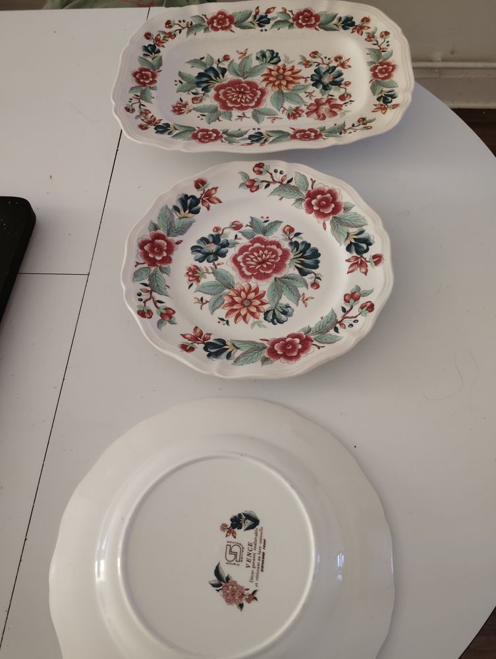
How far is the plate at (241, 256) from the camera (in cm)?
51.0
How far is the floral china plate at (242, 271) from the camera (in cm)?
51.0
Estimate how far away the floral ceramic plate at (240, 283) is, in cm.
51.0
